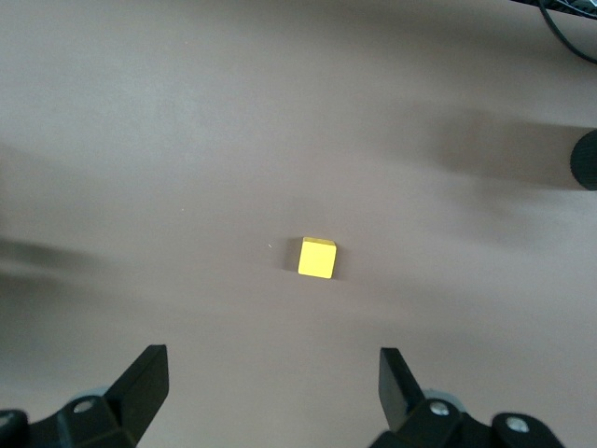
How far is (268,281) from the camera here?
0.58 metres

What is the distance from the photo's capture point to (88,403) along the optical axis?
0.11 metres

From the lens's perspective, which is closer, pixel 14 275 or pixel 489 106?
pixel 489 106

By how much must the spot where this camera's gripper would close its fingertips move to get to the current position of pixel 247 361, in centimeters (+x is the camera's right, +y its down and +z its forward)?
(-7.8, 16.7, 43.7)

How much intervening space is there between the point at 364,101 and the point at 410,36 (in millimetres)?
115

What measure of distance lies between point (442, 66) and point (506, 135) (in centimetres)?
14.4

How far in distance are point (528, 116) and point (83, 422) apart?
642mm

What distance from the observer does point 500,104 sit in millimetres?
543

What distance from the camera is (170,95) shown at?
550mm

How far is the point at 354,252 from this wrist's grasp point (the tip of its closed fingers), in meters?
0.42

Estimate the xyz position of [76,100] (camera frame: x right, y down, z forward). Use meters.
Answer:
(-0.347, -0.194, 0.554)

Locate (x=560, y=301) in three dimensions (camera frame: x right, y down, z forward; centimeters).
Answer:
(42.0, 12.4, 57.9)

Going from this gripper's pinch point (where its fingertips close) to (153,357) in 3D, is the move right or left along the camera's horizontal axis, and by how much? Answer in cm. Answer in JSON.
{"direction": "left", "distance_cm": 4.5}

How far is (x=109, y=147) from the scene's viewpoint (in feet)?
1.84

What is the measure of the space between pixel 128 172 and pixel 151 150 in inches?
2.01

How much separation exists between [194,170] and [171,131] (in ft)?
0.23

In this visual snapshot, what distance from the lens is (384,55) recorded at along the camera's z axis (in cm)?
53.7

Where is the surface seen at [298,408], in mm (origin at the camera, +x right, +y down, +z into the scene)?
(-5, 310, 609)

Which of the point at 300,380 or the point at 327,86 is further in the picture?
the point at 300,380

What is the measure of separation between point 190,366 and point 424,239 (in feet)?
1.44

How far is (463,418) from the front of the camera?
104 mm

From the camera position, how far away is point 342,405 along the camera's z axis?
60.7cm

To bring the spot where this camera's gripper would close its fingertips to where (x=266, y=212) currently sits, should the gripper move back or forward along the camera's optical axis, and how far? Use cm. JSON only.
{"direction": "forward", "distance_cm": 40.6}

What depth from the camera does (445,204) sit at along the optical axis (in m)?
0.56

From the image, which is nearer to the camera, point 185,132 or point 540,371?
point 185,132
